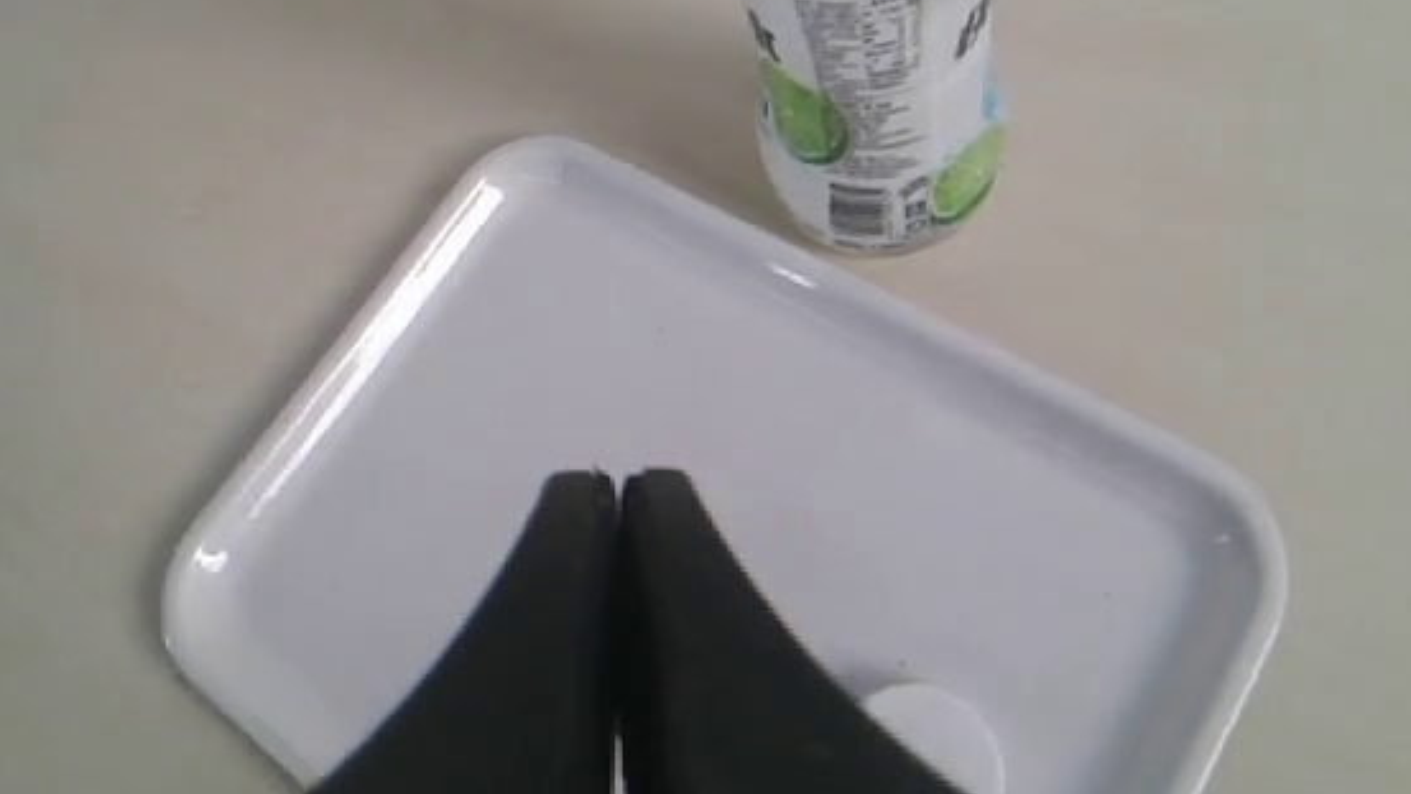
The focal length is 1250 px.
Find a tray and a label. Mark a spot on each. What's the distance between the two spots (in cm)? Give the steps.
Tray: pixel (963, 532), depth ≈ 34.2 cm
Label: pixel (884, 113), depth ≈ 32.0 cm
Difference across the image ≈ 11.4 cm
Depth difference = 34.2 − 32.0 = 2.2 cm
Distance = √(difference across the image² + depth difference²) = √(11.4² + 2.2²) = 11.6 cm
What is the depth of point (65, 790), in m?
0.37
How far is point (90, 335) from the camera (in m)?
0.44
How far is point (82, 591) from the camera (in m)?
0.39
